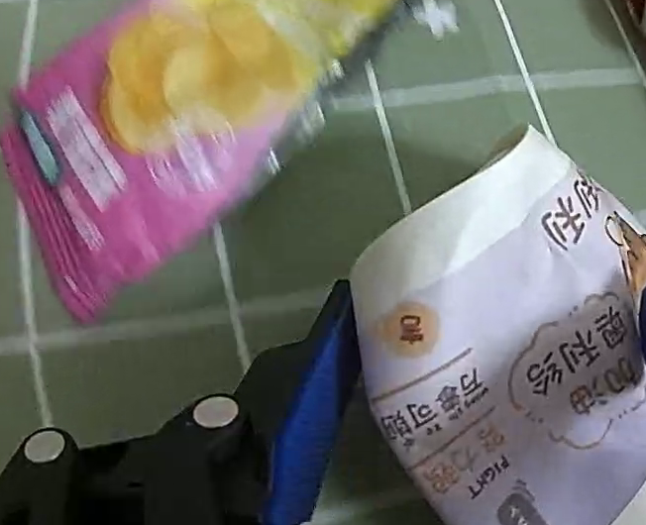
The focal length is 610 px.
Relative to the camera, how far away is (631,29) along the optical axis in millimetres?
184

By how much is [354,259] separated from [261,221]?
0.024 meters

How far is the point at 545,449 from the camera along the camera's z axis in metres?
0.109

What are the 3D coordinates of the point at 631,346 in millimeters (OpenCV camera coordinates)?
(59, 18, 109)

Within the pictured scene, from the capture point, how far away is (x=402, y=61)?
6.53 inches

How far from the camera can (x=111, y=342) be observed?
13.5cm

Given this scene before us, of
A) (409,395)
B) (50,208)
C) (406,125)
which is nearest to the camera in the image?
(409,395)

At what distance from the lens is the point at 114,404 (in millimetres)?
131

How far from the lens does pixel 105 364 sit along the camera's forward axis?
0.133 meters

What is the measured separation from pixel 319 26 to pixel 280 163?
0.115ft

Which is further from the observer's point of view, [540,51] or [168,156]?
[540,51]

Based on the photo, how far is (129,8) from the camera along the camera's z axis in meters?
0.143

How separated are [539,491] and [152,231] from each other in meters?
0.094

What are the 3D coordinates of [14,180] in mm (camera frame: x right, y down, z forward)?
(-80, -16, 140)

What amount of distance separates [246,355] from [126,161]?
50 millimetres

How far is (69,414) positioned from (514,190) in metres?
0.111

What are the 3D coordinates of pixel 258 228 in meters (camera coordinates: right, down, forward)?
(-0.016, -0.008, 0.147)

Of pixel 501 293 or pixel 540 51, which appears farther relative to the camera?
pixel 540 51

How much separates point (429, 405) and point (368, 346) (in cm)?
1.6

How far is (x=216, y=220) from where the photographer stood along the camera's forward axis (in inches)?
5.75

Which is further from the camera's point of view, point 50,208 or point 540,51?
point 540,51

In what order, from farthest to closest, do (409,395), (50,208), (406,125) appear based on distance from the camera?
(406,125) → (50,208) → (409,395)

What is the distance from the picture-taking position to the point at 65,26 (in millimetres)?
154
